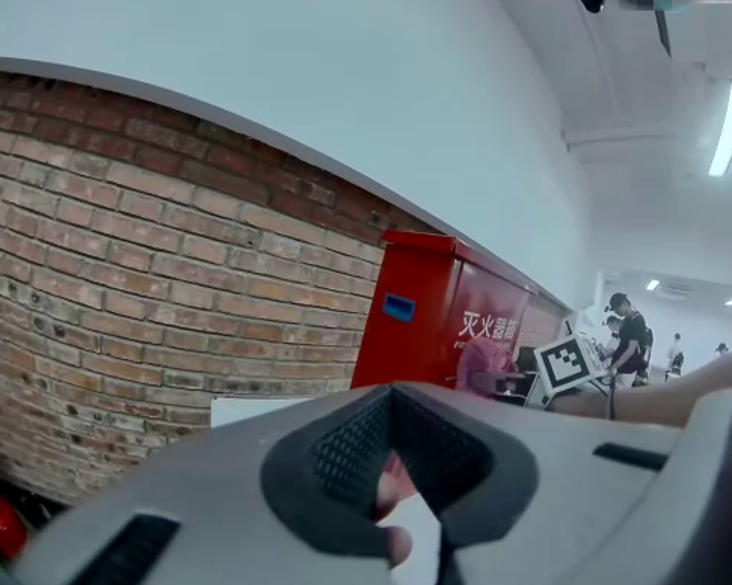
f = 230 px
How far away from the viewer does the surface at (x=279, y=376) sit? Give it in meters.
0.665m
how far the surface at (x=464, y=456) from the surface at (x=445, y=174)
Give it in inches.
30.7in
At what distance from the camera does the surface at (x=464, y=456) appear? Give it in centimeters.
6.6cm
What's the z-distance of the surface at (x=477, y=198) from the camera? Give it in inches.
30.4in
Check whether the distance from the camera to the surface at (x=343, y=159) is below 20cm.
no
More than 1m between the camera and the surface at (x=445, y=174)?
no
